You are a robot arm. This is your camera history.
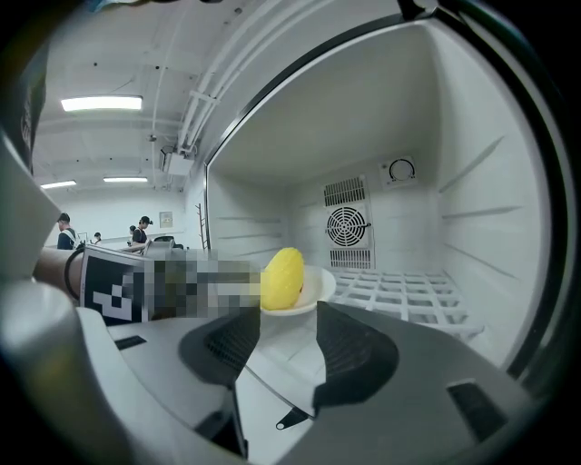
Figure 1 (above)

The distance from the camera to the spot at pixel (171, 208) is 380 cm.
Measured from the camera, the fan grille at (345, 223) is 26 cm away.
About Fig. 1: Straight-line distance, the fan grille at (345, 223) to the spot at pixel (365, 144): 15 cm.
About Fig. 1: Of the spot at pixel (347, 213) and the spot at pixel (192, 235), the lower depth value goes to the spot at pixel (347, 213).
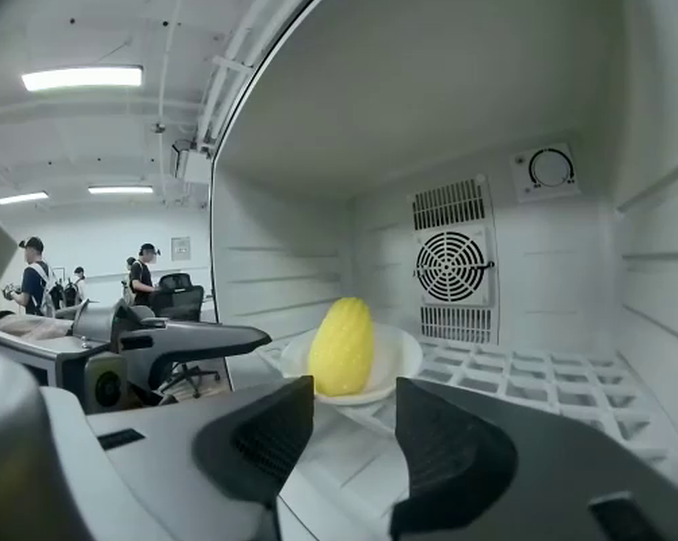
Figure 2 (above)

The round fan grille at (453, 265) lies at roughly 20 cm from the camera.
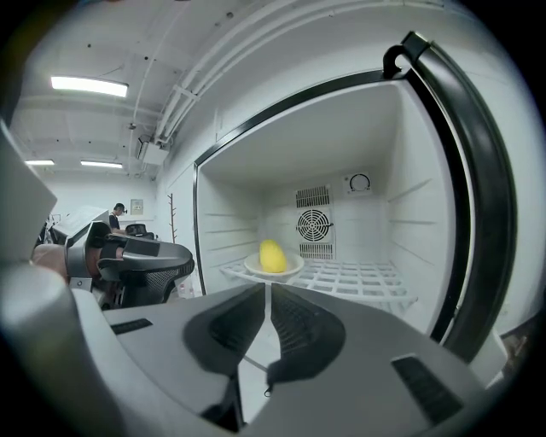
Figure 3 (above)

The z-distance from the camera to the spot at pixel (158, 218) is 325 cm.
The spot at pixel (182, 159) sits 208 cm from the camera.
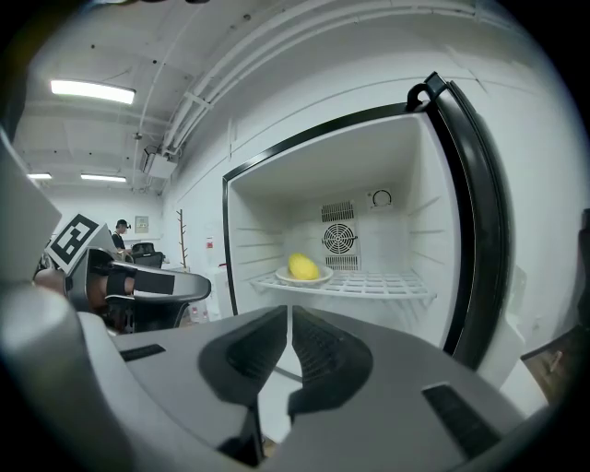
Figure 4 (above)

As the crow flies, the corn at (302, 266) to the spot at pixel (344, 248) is 15 cm.
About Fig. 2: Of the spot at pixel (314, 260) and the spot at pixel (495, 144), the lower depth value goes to the spot at pixel (495, 144).
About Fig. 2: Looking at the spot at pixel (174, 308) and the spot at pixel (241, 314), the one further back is the spot at pixel (174, 308).
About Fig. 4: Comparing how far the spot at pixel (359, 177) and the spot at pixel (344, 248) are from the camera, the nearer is the spot at pixel (359, 177).
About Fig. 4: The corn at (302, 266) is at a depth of 26 cm.
